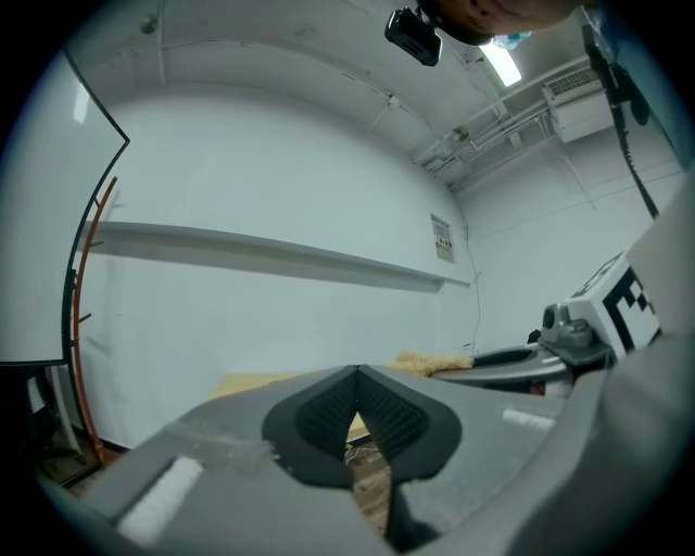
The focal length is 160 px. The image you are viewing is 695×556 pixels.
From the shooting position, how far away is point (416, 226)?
1.440 meters

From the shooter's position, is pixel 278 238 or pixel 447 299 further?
pixel 447 299

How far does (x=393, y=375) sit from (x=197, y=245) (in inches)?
44.38

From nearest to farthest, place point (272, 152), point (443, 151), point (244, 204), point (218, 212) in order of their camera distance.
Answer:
1. point (218, 212)
2. point (244, 204)
3. point (272, 152)
4. point (443, 151)

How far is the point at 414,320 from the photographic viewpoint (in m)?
1.397

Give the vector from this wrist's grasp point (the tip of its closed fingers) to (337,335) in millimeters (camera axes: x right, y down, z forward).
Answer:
(-86, 305, 933)

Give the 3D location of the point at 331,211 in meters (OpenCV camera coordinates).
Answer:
(-0.113, -0.454, 1.019)

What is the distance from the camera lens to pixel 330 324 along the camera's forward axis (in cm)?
103.8

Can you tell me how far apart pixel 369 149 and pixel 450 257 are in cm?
143.0

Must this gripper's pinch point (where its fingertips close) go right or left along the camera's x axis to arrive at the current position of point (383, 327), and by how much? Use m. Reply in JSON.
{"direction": "right", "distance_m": 0.261}

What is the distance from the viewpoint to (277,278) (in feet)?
3.065

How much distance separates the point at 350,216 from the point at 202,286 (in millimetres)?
1001

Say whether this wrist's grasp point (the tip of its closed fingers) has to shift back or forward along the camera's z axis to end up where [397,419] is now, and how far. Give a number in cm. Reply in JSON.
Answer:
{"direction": "back", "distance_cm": 4.6}

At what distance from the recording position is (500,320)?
59.04 inches

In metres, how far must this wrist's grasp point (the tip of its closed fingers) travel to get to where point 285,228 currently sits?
0.897

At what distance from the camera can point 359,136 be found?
1.346m

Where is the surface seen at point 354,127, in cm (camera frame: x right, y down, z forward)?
(5.7, -159.7, 134.2)

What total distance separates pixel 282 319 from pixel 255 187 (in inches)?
31.33

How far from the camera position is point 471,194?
1.922 m

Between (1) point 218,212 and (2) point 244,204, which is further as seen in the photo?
(2) point 244,204

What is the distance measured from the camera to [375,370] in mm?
98

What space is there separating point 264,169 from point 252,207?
29.9cm

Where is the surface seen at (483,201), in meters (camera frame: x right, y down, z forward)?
(1.864, -1.098, 1.765)

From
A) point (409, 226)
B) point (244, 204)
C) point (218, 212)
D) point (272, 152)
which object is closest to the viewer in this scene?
point (218, 212)

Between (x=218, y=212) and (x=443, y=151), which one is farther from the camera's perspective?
(x=443, y=151)

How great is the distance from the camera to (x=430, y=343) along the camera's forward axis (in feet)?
4.758

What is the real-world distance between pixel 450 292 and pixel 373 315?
3.443ft
